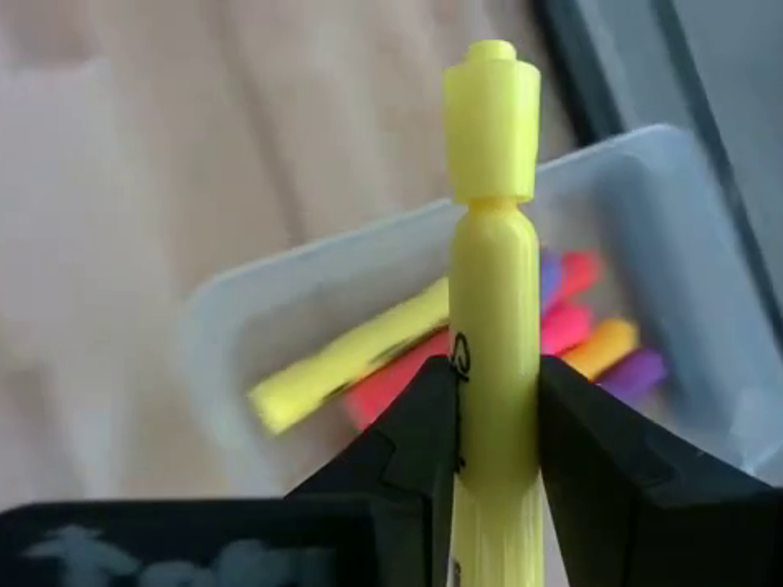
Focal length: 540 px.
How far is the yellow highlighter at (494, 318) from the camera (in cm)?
9.3
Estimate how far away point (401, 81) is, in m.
0.230
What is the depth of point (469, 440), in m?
0.094
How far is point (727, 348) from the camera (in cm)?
22.5
